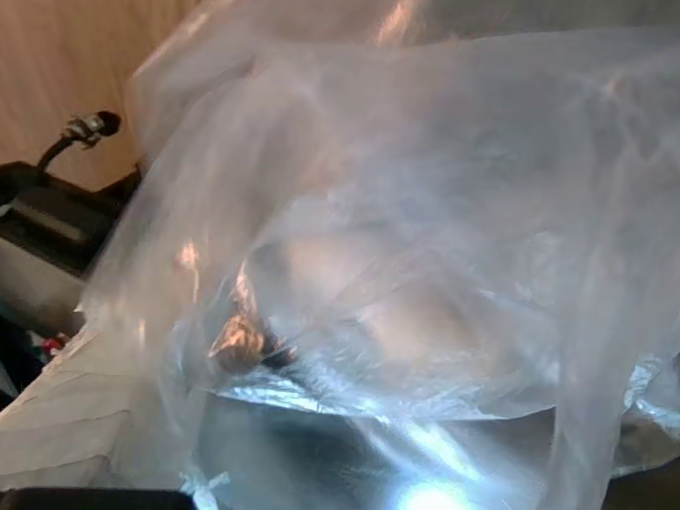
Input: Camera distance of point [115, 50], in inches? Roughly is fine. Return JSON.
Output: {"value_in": 27}
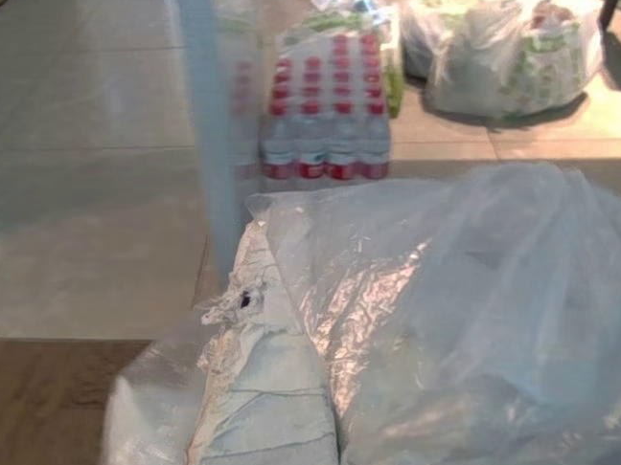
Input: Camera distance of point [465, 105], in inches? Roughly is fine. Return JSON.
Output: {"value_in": 63}
